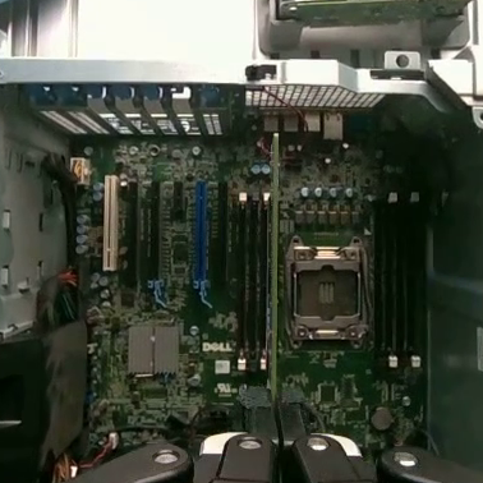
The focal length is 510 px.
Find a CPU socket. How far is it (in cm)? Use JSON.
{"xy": [327, 276], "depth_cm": 46.5}
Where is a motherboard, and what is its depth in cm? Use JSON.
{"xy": [253, 257], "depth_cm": 46.7}
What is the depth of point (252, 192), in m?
0.470
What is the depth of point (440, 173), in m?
0.435
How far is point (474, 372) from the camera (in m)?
0.368
